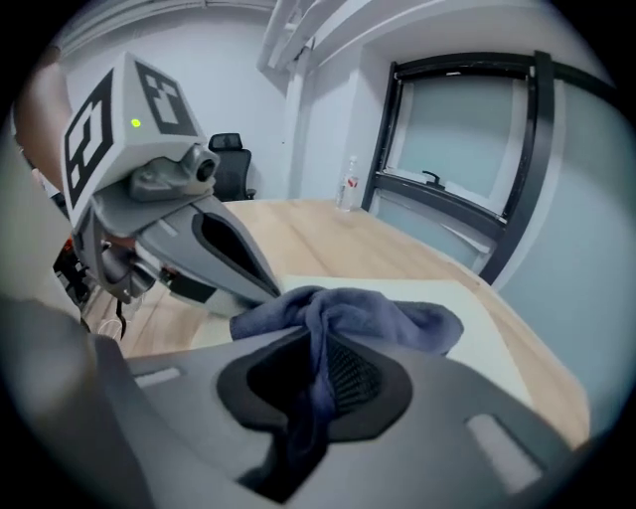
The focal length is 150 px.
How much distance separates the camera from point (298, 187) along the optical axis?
1.561 meters

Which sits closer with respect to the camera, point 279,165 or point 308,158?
point 308,158

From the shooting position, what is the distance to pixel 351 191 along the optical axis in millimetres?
581

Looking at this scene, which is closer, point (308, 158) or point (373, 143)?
point (373, 143)

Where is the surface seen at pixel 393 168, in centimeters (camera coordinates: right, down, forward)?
(51.2, -59.6, 90.1)

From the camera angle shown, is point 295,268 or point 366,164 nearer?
point 295,268

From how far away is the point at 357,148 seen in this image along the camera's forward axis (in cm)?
85.5

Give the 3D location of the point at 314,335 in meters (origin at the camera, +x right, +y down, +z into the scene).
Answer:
(-0.003, 0.060, 0.104)

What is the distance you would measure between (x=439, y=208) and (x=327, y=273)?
78.6cm

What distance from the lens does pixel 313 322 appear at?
0.108 metres

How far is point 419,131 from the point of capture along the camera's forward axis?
67.3 centimetres

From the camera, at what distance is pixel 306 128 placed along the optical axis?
1228 millimetres

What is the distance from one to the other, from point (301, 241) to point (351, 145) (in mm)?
850

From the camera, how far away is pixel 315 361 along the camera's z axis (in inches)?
3.96

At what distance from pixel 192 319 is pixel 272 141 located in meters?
1.907

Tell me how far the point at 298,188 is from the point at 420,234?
128.3 cm

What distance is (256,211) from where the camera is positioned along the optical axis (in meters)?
0.504

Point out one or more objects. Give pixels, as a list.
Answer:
- cloth (348, 312)
